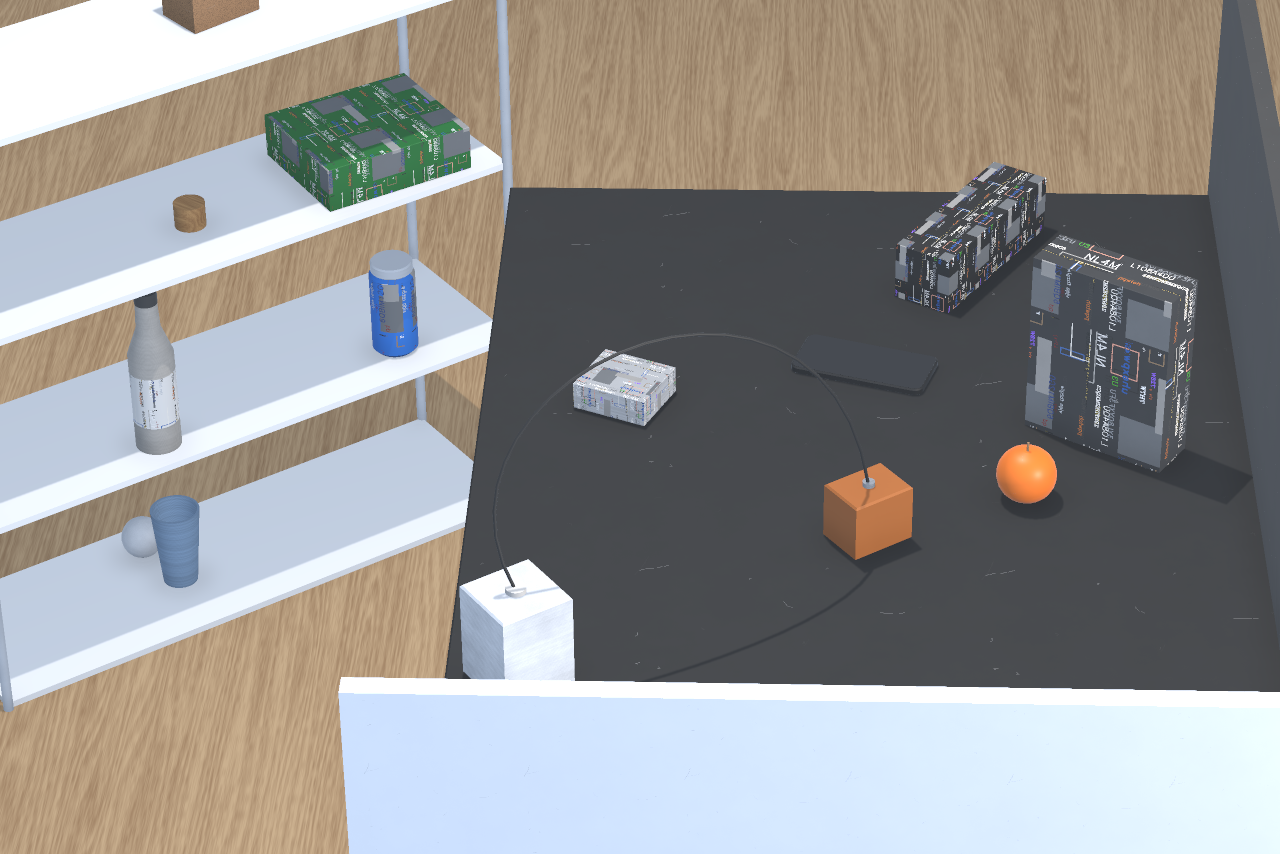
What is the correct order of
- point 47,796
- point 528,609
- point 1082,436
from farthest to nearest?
point 47,796 → point 1082,436 → point 528,609

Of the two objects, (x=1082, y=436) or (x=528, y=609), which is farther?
(x=1082, y=436)

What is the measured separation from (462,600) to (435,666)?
1.42 metres

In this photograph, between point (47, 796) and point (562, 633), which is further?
point (47, 796)

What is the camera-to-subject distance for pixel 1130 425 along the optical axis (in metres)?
4.07

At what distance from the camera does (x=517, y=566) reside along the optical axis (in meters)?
3.77

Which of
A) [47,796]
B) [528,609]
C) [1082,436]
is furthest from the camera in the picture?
[47,796]

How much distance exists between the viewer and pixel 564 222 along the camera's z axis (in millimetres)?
4512

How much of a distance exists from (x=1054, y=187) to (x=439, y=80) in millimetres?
1048

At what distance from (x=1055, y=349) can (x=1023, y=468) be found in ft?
0.50

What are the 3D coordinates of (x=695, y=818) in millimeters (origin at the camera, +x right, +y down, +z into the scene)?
(43, 305, 3062)

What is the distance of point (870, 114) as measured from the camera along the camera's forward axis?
6.38 m

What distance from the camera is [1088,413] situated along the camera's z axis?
4.10m

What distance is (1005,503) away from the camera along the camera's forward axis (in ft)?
13.24

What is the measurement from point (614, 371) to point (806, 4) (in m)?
2.61

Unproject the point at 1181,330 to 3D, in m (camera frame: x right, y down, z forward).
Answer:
(0.551, -0.098, 4.006)

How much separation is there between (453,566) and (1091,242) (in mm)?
1241

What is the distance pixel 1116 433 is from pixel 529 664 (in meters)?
0.73

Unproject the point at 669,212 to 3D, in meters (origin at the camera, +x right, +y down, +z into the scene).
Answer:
(0.034, -0.247, 4.528)

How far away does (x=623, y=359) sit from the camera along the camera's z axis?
4.21m

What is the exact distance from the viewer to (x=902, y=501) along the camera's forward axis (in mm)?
3953

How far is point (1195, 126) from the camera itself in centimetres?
633.6
